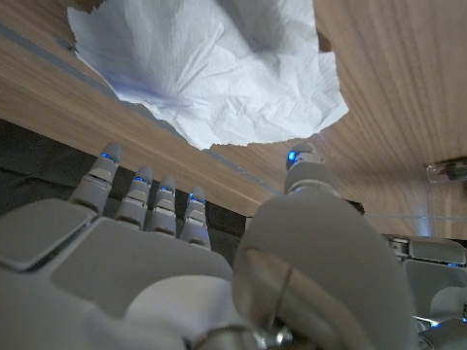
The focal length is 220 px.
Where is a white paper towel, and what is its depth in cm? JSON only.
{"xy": [218, 61], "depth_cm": 17.0}
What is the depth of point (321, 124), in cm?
21.6
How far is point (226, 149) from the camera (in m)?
0.31
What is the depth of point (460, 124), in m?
0.18
